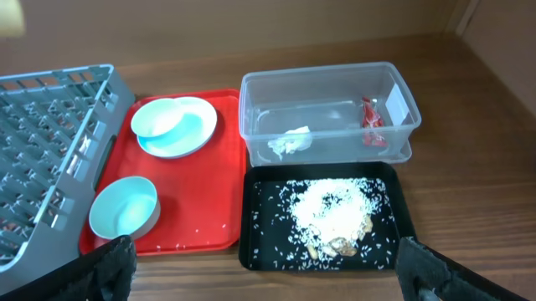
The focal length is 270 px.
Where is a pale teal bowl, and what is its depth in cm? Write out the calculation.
Location: (126, 207)
Edge pixels: (91, 207), (159, 207)
Span in the image = 159 − 91 = 68 px
Physical span ≈ 11.9 cm
Distance = focal length × physical span / span in the image = 270 × 11.9 / 68 = 47.2 cm
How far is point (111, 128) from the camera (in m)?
0.609
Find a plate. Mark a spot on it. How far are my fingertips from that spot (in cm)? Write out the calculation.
Where the fingertips would meet: pixel (264, 249), depth ≈ 9.5 cm
Plate: pixel (185, 139), depth ≈ 59.1 cm
Ahead = object depth − fingertip depth = 59.1 − 9.5 = 49.6 cm
Right of the fingertips ≈ -17.4 cm
Down from the fingertips ≈ -5.7 cm
Straight-line distance = √(ahead² + right² + down²) = √(49.6² + (-17.4)² + (-5.7)²) = 52.9 cm
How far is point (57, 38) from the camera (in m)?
0.763
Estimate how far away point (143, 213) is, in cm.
50.3
